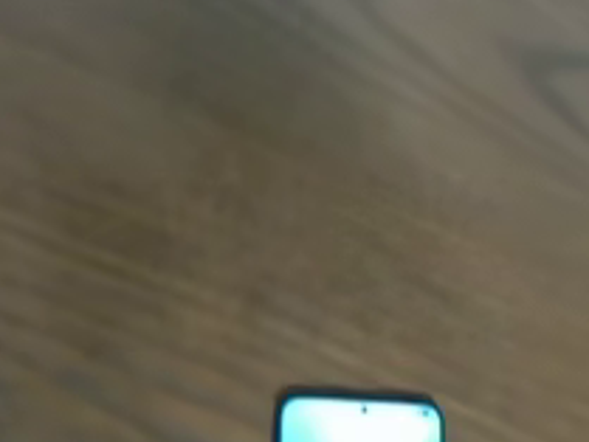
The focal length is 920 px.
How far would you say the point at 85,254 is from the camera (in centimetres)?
38.9

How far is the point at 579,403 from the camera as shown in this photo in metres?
0.434

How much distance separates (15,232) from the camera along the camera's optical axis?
38.4 centimetres

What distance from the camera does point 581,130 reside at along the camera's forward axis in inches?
19.34

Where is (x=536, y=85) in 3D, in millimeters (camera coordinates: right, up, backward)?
(131, 74, -492)

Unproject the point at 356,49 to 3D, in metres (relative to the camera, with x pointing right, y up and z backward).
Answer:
(0.032, 0.083, -0.461)

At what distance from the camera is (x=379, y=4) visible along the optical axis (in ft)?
1.557

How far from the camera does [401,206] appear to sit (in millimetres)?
440

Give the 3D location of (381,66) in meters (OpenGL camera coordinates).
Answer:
(0.045, 0.076, -0.463)

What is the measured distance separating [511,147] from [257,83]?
13.3cm

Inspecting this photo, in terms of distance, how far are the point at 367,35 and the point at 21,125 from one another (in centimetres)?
16.5

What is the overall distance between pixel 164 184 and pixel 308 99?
0.264 feet

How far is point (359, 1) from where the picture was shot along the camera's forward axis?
0.471 meters

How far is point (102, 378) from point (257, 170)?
0.369 ft

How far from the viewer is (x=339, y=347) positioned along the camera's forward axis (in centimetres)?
40.6

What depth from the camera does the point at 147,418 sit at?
0.373m

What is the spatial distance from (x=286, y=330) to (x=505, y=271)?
118 mm
